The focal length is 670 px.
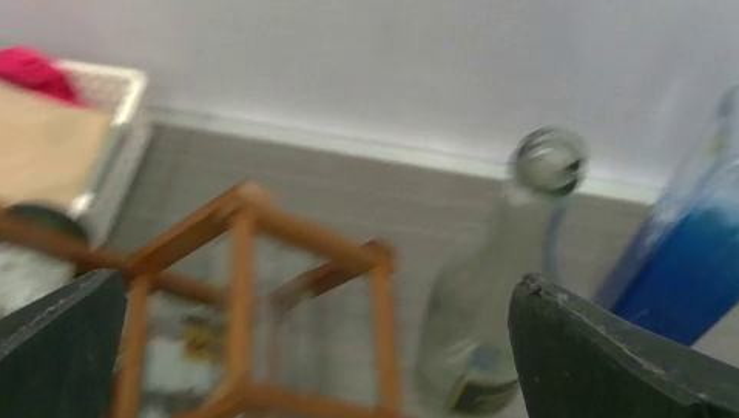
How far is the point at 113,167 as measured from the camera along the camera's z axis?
58.5 centimetres

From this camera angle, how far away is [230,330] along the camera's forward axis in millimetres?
328

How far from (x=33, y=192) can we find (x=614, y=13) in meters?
0.50

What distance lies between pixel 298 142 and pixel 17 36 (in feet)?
1.04

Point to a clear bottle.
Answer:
[496,290]

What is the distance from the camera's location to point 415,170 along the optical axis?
671mm

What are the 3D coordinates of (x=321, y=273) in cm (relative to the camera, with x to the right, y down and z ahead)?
(-3.2, 4.3, 44.3)

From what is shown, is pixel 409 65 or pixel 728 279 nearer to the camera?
pixel 728 279

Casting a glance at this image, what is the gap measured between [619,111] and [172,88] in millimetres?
441

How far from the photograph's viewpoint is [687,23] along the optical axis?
52.2cm

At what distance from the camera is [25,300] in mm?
383

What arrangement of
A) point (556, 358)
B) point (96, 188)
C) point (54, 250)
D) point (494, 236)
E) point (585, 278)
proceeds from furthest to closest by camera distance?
1. point (585, 278)
2. point (96, 188)
3. point (54, 250)
4. point (494, 236)
5. point (556, 358)

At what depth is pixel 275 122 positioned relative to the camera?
2.310 ft

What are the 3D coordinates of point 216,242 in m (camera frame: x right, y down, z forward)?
(-0.105, 0.023, 0.452)

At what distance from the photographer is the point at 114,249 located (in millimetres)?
613

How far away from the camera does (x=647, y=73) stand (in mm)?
567

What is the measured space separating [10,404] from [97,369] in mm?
38

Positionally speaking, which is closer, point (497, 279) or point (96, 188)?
point (497, 279)
